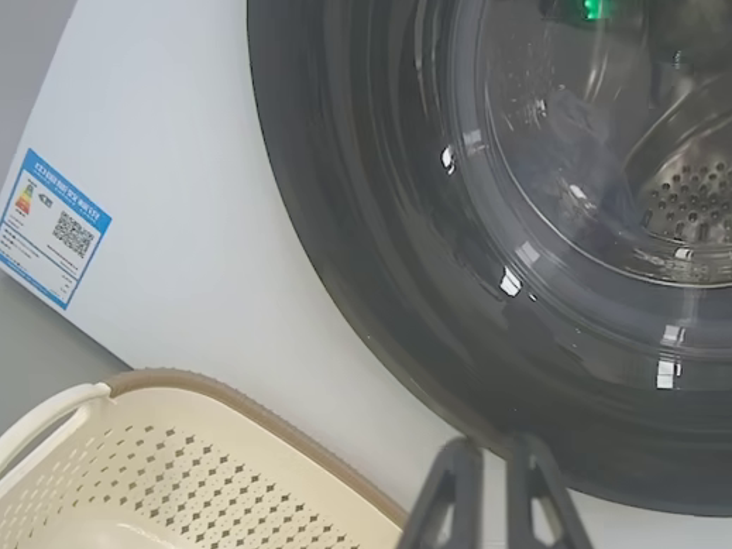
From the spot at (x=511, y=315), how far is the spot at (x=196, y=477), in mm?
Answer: Best guess: 256 millimeters.
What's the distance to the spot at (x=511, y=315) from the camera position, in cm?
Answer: 41.0 centimeters, roughly.
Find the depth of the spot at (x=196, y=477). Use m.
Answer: Close to 0.505 meters.
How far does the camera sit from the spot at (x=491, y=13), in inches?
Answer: That's 14.7 inches.
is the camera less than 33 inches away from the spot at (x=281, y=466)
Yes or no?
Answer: yes
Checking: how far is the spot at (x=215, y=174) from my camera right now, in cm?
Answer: That's 47.6 centimeters.
